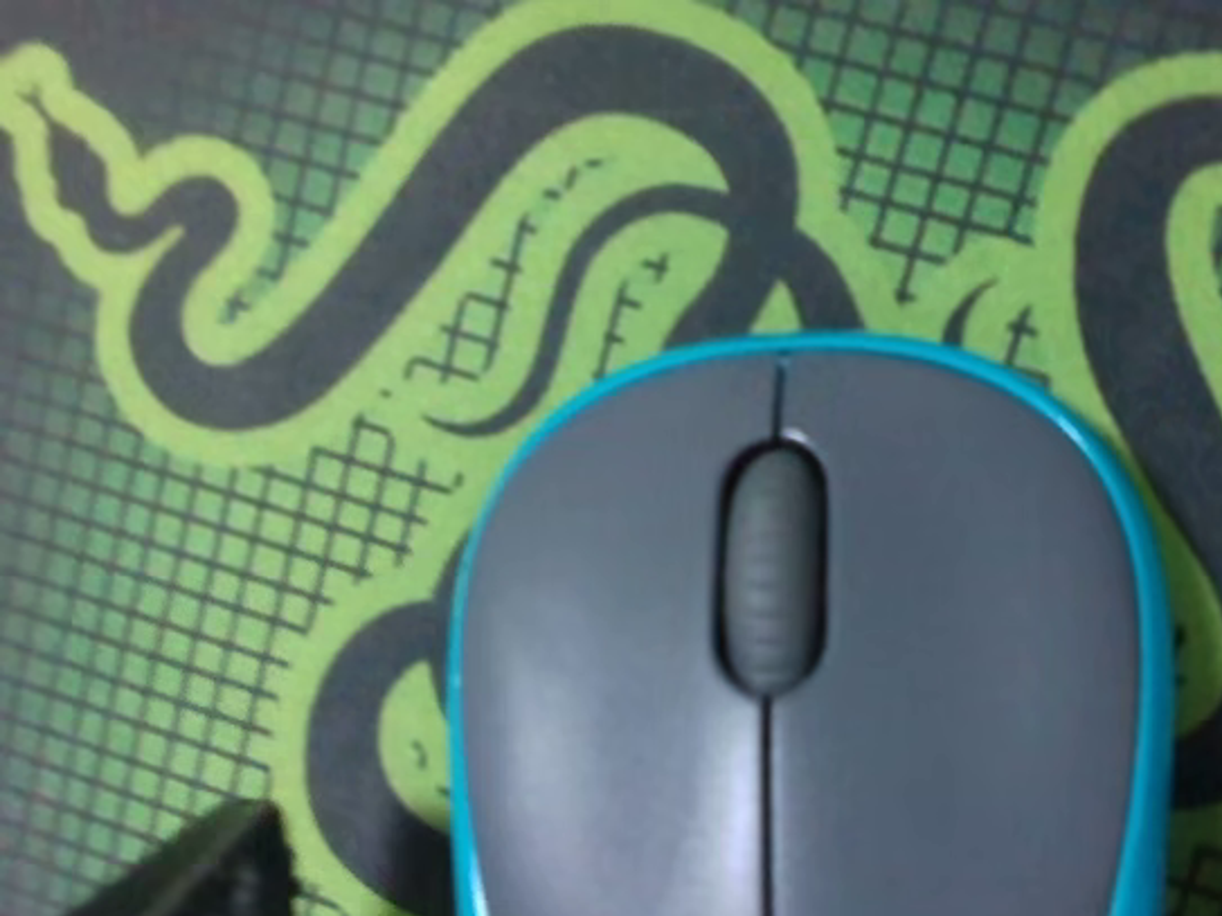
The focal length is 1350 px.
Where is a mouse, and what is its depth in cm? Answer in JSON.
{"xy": [813, 680], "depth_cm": 10.2}
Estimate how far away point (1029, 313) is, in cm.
12.4
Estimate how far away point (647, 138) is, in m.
0.13
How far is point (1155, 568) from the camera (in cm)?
10.7
